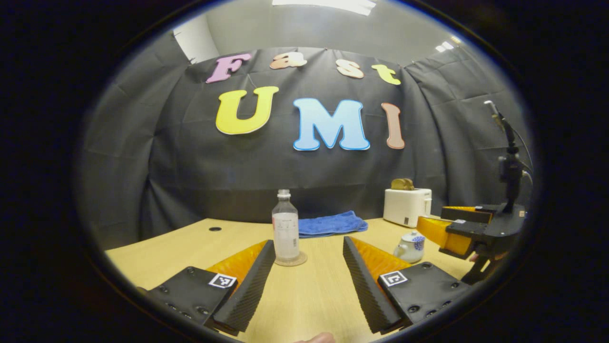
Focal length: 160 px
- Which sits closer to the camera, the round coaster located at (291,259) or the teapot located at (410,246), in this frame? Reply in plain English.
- Comparing the round coaster located at (291,259) and the teapot located at (410,246), the smaller distance from the camera belongs to the teapot.
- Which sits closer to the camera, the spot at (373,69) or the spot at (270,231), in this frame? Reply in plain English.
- Comparing the spot at (373,69) and the spot at (270,231), the smaller distance from the camera belongs to the spot at (270,231).
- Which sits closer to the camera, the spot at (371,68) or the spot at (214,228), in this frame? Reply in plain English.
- Comparing the spot at (371,68) and the spot at (214,228), the smaller distance from the camera belongs to the spot at (214,228).
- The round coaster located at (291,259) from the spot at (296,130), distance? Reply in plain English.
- The spot at (296,130) lies at a distance from the round coaster located at (291,259) of about 66.2 cm.
